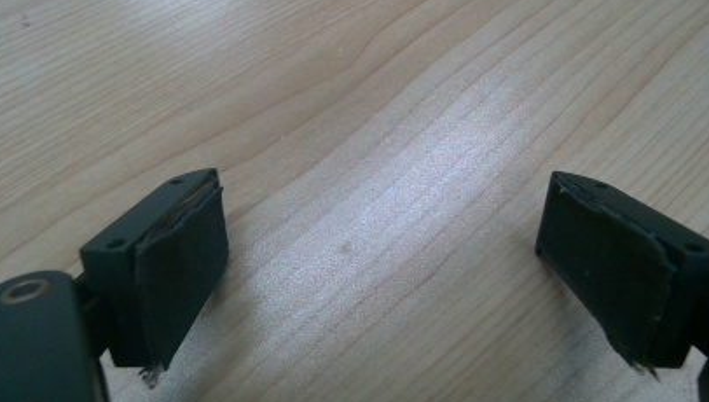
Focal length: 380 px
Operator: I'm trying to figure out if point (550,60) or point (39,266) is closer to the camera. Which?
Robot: Should be point (39,266).
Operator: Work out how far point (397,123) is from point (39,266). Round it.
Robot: approx 11 centimetres
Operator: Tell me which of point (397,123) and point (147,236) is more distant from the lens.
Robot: My answer is point (397,123).
